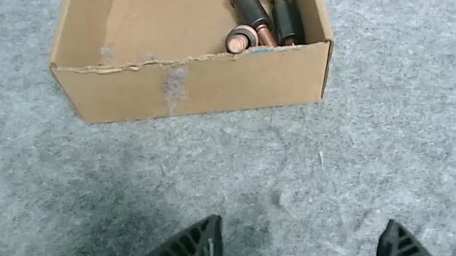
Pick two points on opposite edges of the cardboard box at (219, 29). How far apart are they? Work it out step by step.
Actual size ≈ 15.0 cm
Endpoints: (57, 29), (330, 29)
Apparent size = 330 - 57 = 273 px
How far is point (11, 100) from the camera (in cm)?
26.4
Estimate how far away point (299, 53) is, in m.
0.214
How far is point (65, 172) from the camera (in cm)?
23.1
